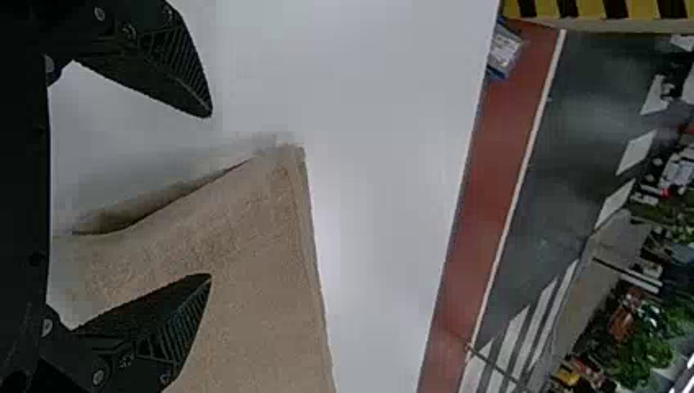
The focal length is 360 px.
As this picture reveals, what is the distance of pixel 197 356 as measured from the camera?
281 millimetres

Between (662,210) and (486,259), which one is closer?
(486,259)

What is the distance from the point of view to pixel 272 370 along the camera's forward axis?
1.126 ft

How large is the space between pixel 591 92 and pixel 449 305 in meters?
2.43

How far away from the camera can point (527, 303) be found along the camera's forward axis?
4429 millimetres

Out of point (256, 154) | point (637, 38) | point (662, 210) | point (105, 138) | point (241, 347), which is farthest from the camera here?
point (662, 210)

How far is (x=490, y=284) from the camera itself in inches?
125.93

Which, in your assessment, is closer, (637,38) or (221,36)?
(221,36)

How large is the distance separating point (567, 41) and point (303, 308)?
9.858ft

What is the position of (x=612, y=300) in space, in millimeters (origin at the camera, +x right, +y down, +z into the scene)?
(6983, 2773, 9220)

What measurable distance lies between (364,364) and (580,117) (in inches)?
145.98

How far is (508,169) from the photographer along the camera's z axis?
8.568 feet

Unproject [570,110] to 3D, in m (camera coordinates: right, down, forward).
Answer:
(1.958, -0.742, 3.085)

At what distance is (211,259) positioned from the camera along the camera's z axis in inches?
10.36

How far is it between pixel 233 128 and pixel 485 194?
97.61 inches

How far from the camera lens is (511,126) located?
2.41 m

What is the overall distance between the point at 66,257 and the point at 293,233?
155 mm

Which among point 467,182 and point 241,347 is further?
point 467,182

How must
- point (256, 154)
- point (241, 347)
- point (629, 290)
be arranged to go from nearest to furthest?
point (256, 154) < point (241, 347) < point (629, 290)

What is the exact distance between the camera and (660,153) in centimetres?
776.9

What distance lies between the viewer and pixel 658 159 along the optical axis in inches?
305.06

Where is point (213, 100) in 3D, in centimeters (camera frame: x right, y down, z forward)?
(-8.7, -6.2, 23.1)

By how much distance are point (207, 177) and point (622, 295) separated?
1184.6cm
